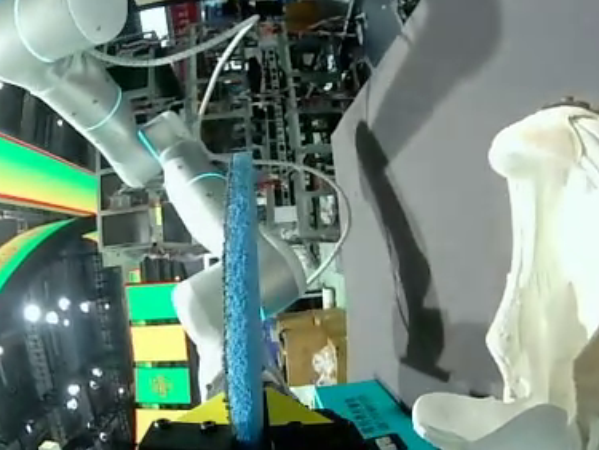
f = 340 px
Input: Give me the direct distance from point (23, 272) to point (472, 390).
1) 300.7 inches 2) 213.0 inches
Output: 2)
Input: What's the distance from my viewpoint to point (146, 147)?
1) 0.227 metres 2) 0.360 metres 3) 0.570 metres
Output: 3)
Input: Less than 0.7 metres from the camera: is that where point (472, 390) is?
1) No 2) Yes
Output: 2)
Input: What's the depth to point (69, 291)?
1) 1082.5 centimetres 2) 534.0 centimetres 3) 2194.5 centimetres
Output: 2)
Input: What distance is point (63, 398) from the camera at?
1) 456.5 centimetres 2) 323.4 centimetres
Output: 1)
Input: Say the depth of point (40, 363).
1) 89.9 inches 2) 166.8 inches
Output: 2)
